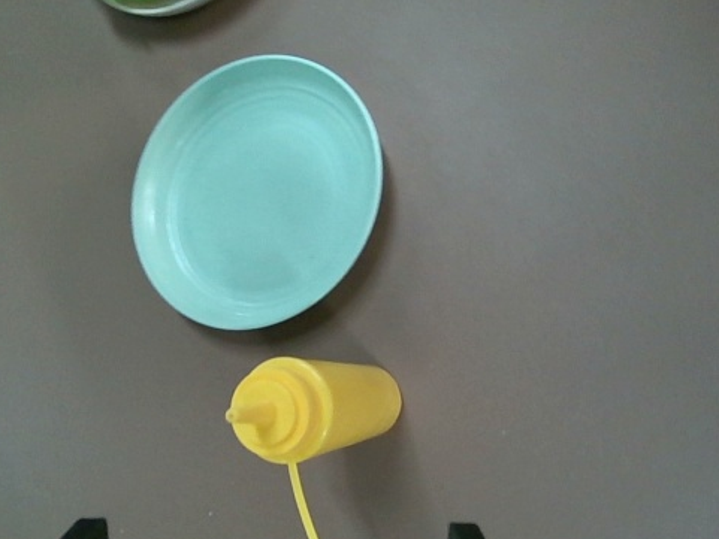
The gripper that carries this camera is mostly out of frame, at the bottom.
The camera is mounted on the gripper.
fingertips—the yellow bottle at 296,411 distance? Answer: 0.081 m
